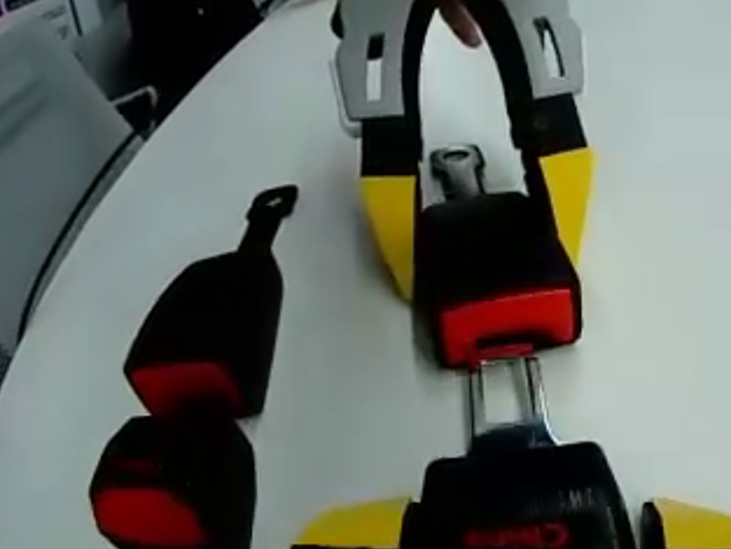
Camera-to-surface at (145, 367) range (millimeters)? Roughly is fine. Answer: 161 millimetres.
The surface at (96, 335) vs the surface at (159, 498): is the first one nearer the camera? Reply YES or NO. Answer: NO.
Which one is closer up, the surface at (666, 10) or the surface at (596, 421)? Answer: The surface at (596, 421).
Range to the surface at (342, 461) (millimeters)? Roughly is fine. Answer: 157 millimetres.
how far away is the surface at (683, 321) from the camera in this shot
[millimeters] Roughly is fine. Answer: 158 millimetres.
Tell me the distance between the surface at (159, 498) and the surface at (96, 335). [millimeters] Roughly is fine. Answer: 159 millimetres.
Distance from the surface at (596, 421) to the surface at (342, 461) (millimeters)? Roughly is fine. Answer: 85 millimetres.
